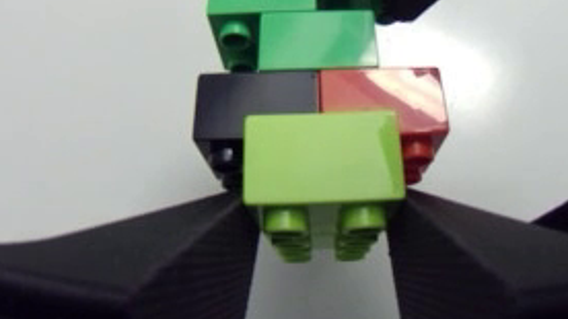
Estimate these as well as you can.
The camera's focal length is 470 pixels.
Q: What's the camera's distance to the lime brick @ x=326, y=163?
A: around 9.2 cm
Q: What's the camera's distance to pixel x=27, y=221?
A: around 23.9 cm
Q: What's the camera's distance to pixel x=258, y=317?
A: around 21.6 cm
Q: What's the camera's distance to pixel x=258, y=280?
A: around 22.1 cm
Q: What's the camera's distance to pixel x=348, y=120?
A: around 9.5 cm
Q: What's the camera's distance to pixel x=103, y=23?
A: around 27.2 cm
